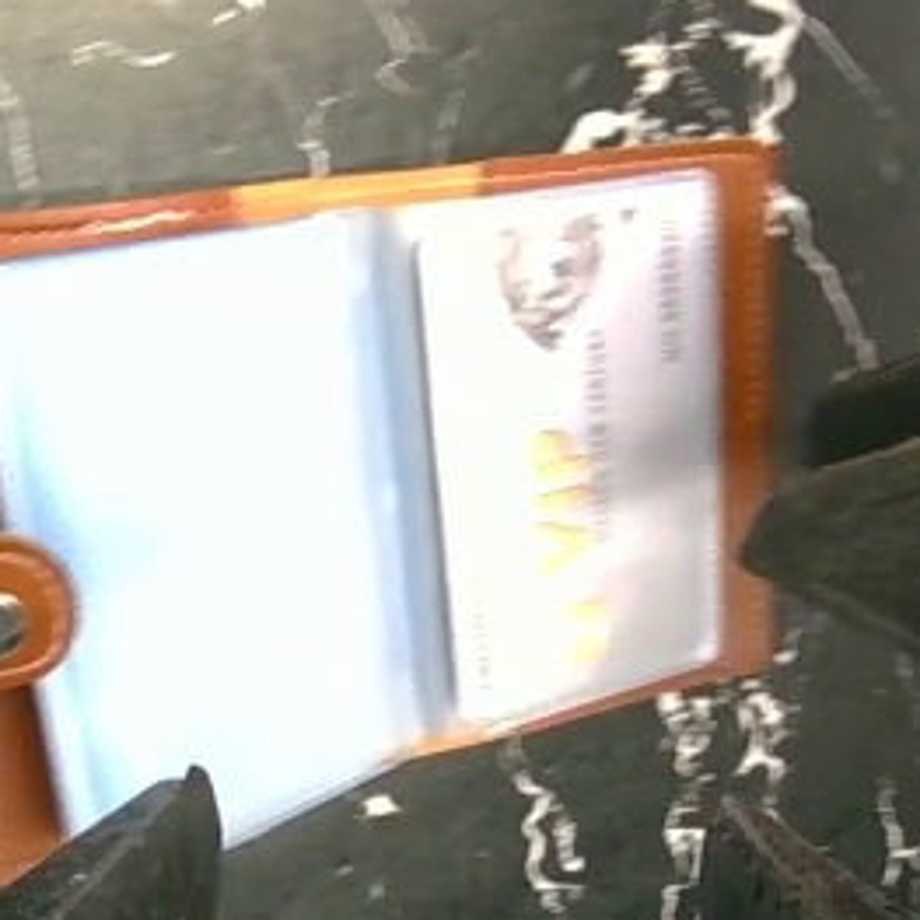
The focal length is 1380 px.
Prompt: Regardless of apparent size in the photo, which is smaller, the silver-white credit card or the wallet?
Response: the silver-white credit card

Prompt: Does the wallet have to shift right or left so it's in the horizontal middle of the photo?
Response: right

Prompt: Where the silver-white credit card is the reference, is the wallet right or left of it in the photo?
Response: left

